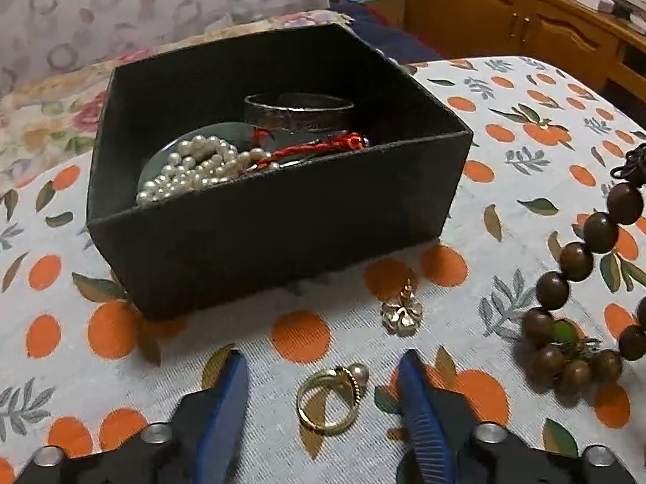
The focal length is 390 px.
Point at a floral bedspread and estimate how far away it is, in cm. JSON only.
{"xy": [44, 124], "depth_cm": 76.5}
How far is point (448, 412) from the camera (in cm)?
8.6
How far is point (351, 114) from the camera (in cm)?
18.8
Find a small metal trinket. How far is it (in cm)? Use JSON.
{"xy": [400, 316], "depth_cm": 14.0}
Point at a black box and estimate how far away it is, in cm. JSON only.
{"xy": [180, 253], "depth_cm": 11.5}
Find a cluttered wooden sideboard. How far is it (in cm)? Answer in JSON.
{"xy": [466, 10], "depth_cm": 126.7}
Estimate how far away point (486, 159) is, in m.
0.206
